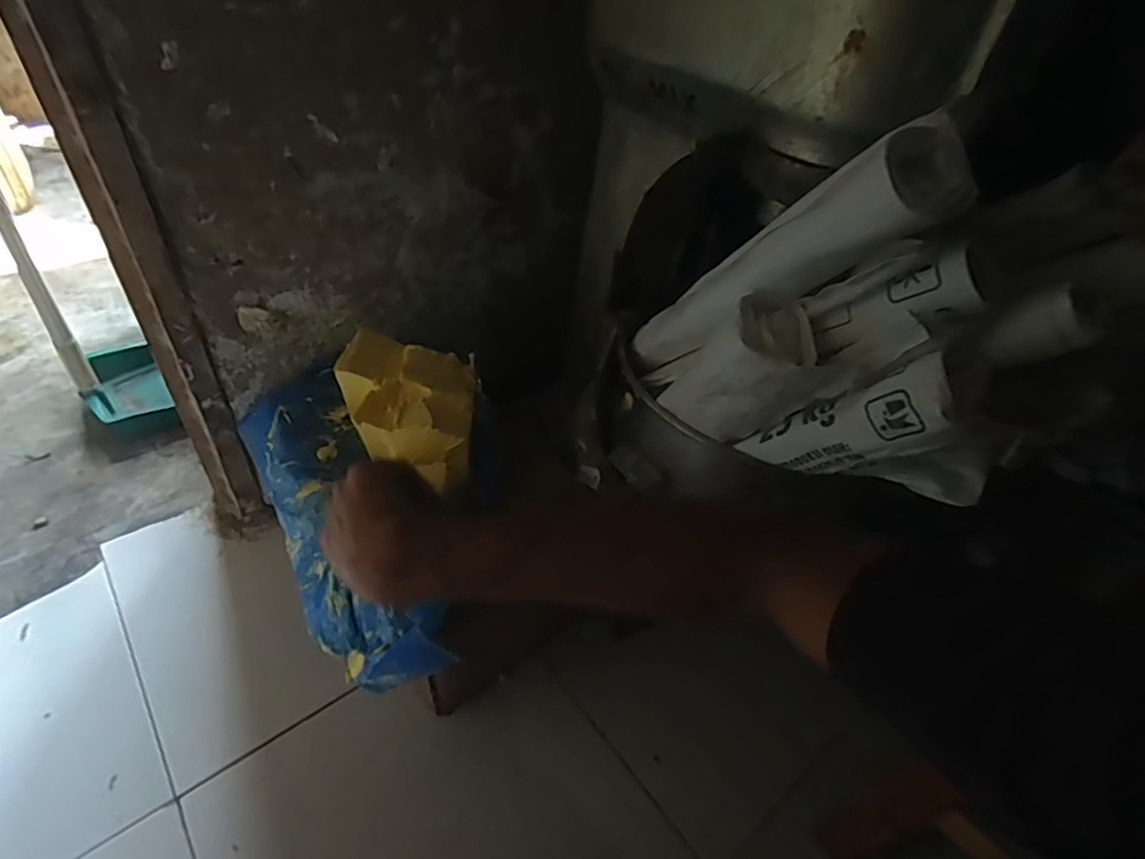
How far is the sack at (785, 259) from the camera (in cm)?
51.2
